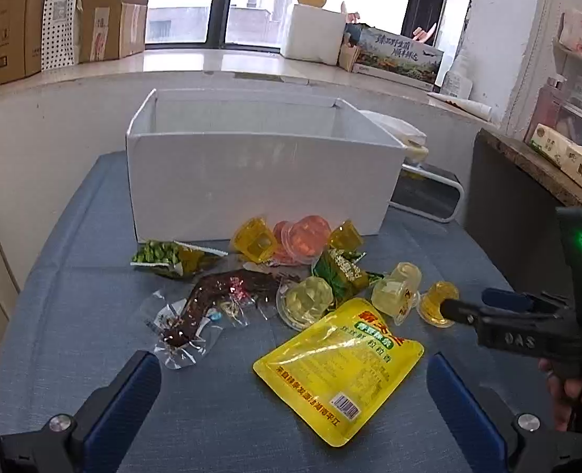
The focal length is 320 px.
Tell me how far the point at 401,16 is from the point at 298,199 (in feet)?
3.741

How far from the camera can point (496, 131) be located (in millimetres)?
701

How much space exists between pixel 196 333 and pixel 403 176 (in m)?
0.351

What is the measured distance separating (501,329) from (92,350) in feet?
0.990

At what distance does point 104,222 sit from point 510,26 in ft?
3.370

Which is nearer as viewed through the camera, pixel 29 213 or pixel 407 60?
pixel 29 213

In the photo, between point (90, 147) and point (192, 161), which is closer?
point (192, 161)

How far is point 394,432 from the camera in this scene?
0.639 ft

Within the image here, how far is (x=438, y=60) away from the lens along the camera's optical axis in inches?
33.85

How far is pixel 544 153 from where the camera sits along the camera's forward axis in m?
0.635

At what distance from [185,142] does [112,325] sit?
168 mm

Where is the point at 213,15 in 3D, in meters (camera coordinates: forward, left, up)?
(0.873, 0.258, 0.740)

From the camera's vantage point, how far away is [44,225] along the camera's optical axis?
23.39 inches

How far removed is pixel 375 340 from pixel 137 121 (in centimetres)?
30.8

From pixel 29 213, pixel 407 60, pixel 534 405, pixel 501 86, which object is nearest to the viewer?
pixel 534 405

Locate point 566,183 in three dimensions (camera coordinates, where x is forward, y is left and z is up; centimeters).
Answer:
(50.3, -59.1, 12.8)

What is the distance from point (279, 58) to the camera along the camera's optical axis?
0.828 metres

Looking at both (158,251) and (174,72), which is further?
(174,72)

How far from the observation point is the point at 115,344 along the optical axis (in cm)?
21.6

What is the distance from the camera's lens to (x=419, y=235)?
415 mm

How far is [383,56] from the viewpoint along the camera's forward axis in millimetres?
833

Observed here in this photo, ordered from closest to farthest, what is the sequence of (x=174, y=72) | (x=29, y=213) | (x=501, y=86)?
(x=174, y=72)
(x=29, y=213)
(x=501, y=86)

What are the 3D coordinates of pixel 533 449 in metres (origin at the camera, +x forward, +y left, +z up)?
(0.047, -0.057, -0.049)
